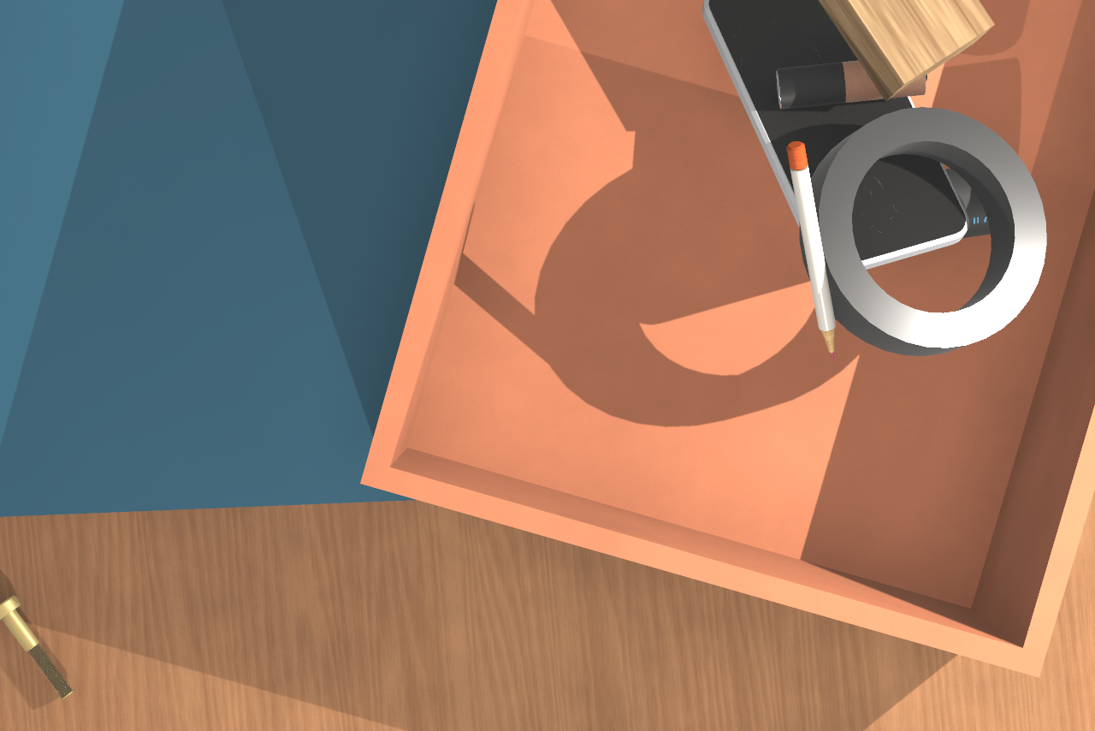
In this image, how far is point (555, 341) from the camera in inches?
41.82

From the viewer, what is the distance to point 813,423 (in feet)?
3.49

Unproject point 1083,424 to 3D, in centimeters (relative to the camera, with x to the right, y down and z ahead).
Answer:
(22.9, 2.5, 95.5)

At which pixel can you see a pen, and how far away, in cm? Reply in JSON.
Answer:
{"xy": [812, 241], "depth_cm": 94.6}

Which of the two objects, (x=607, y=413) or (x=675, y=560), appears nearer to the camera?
(x=675, y=560)

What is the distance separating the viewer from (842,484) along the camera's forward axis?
1064 mm

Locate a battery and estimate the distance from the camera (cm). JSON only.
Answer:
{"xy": [831, 85], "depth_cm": 99.5}

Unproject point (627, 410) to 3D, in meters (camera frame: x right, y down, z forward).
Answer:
(0.038, 0.021, 1.063)

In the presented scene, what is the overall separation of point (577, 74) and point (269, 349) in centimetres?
19.6

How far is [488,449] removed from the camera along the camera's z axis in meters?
1.06

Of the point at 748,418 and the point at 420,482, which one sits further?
the point at 748,418

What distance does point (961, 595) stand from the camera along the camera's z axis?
3.498ft

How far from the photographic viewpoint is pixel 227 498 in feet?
3.50

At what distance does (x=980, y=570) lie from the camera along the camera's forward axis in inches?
41.95

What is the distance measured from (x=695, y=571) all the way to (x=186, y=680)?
10.79 inches

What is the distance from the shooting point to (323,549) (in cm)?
107.0

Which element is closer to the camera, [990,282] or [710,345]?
[990,282]

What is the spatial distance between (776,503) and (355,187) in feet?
0.82

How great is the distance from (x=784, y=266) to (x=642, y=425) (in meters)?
0.10
